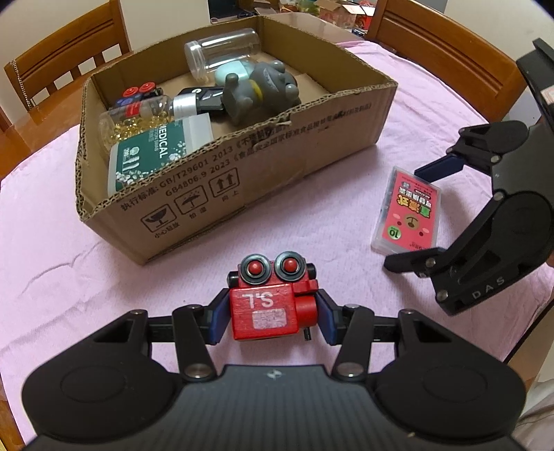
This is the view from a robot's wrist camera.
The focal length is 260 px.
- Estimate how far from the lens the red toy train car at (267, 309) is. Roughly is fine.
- 13 cm
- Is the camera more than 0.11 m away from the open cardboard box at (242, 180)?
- Yes
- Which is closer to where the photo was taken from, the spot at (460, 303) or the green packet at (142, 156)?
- The spot at (460, 303)
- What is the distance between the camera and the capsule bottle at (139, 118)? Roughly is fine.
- 18 cm
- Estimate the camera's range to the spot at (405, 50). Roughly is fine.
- 42 cm
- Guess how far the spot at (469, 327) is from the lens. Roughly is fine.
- 16 cm
